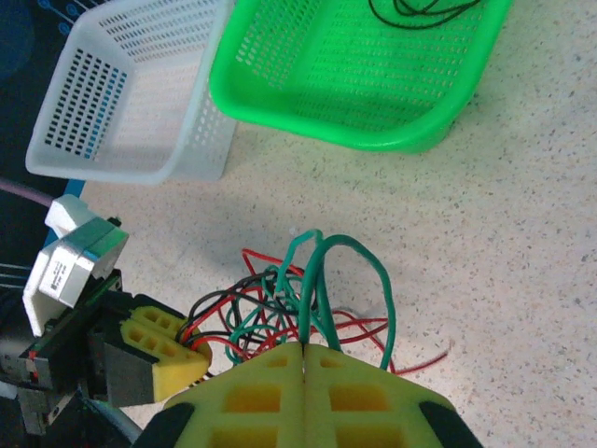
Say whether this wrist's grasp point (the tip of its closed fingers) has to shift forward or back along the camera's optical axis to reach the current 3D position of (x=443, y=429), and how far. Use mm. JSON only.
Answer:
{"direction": "back", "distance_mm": 38}

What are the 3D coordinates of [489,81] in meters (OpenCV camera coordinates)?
(0.172, -0.133, 0.329)

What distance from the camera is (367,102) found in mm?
384

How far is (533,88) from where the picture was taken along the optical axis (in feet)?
1.014

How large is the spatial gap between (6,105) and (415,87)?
0.647 metres

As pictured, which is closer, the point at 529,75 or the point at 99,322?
the point at 99,322

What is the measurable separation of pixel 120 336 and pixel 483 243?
0.280 metres

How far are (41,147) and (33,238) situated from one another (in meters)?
0.216

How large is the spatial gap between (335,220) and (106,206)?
0.413m

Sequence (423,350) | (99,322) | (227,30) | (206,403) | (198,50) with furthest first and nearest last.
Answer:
(198,50)
(227,30)
(423,350)
(99,322)
(206,403)

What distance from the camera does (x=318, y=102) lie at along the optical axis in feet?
1.361

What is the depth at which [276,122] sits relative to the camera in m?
0.316

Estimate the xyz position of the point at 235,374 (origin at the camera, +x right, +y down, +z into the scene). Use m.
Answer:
(-0.013, 0.030, 0.074)

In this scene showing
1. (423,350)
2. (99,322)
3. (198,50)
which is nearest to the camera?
(99,322)

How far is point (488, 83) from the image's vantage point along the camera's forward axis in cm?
32.9

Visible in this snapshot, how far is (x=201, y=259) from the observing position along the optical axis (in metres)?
0.456

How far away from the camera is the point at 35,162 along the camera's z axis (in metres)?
0.532

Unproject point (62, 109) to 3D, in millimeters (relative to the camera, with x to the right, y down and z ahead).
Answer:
(-372, -185, 565)

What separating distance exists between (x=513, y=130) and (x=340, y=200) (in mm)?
166

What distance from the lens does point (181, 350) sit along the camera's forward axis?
0.245 metres

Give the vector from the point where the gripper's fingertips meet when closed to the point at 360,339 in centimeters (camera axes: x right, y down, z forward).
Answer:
(5.3, 6.5, 23.5)

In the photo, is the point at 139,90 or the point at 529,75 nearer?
the point at 529,75

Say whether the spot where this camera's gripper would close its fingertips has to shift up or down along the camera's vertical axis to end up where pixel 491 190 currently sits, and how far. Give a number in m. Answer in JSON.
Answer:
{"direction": "up", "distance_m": 0.066}

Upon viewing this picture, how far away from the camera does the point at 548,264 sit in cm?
27.3

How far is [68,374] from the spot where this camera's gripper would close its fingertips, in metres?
0.201

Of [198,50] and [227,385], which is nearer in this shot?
[227,385]

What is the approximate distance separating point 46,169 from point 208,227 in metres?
0.254
